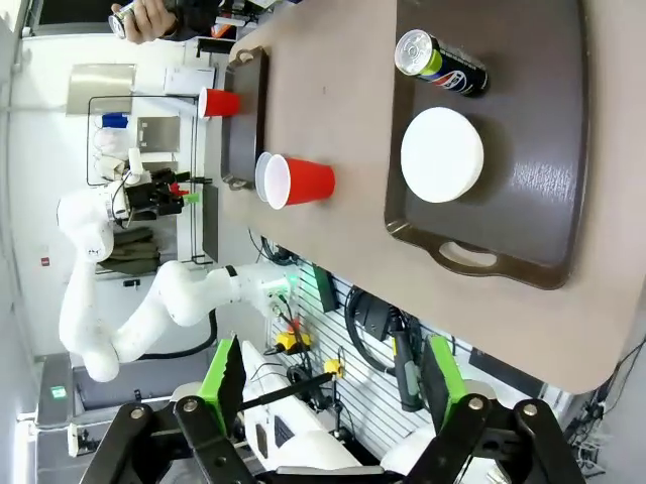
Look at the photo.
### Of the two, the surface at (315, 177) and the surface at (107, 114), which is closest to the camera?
The surface at (315, 177)

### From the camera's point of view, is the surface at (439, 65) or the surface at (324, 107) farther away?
The surface at (324, 107)

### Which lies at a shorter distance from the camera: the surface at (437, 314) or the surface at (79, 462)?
The surface at (437, 314)

